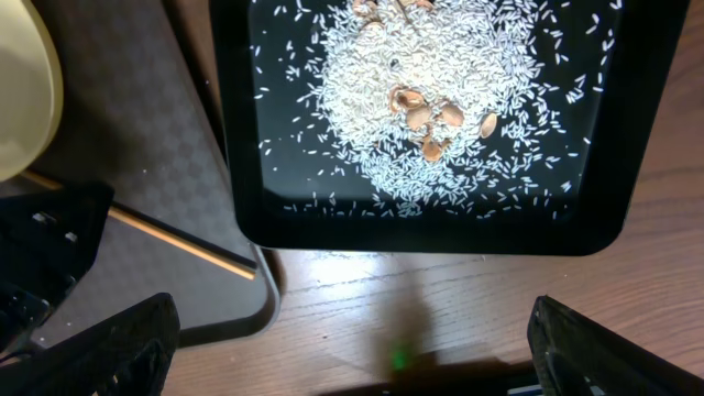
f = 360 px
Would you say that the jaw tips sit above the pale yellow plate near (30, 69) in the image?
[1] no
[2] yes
[1] no
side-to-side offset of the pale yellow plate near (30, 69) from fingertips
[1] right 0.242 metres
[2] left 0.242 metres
[2] left 0.242 metres
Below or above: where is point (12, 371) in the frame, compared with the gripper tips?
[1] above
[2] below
[2] below
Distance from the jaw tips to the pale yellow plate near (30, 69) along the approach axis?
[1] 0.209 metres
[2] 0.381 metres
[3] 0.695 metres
[1] 0.209 metres
